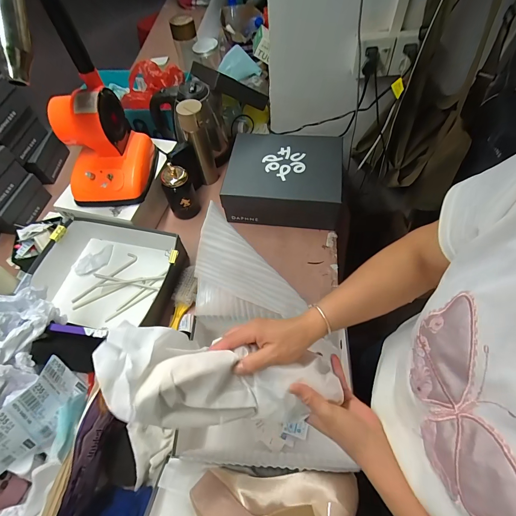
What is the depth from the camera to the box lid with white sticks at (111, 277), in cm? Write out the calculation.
Edges: (29, 267), (187, 266)
True size parallel to the image plane ≈ 38.5 cm
Size in pixels = √((187 - 29)² + (267 - 266)²) = 158 px
Focal length ≈ 300 px
Distance = focal length · true size / size in pixels = 300 · 38.5 / 158 = 73.1 cm
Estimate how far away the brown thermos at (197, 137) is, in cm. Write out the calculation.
Edges: (186, 99), (208, 185)
True size parallel to the image plane ≈ 24.9 cm
Size in pixels = √((208 - 186)² + (185 - 99)²) = 89 px
Distance = focal length · true size / size in pixels = 300 · 24.9 / 89 = 83.9 cm
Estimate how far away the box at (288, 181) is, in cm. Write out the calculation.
Edges: (222, 182), (342, 181)
True size parallel to the image plane ≈ 32.8 cm
Size in pixels = √((342 - 222)² + (182 - 181)²) = 120 px
Distance = focal length · true size / size in pixels = 300 · 32.8 / 120 = 82.0 cm
